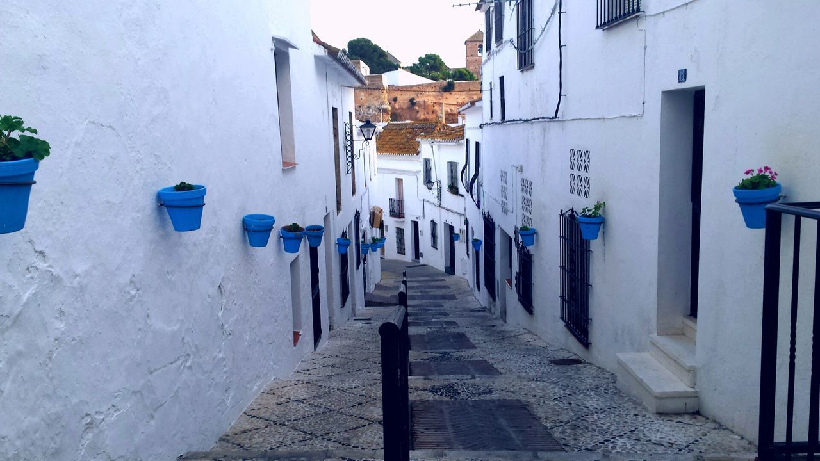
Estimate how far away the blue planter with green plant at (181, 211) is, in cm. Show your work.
Edge pixels: (156, 194), (206, 194)
True size ~ 27.7 cm
Apparent size = 206 - 156 = 50 px
Focal length ~ 680 px
Depth = focal length * true size / apparent size = 680 * 27.7 / 50 = 376.7 cm
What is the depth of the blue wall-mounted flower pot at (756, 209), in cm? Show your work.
Edge pixels: (732, 190), (782, 190)
True size ~ 26.6 cm
Apparent size = 782 - 732 = 50 px
Depth = focal length * true size / apparent size = 680 * 26.6 / 50 = 361.8 cm
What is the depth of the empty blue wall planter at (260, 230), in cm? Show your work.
Edge pixels: (258, 213), (258, 247)
True size ~ 27.7 cm
Apparent size = 247 - 213 = 34 px
Depth = focal length * true size / apparent size = 680 * 27.7 / 34 = 554.0 cm
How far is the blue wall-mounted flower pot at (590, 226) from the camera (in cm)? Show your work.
Edge pixels: (576, 219), (604, 219)
True size ~ 26.8 cm
Apparent size = 604 - 576 = 28 px
Depth = focal length * true size / apparent size = 680 * 26.8 / 28 = 650.9 cm
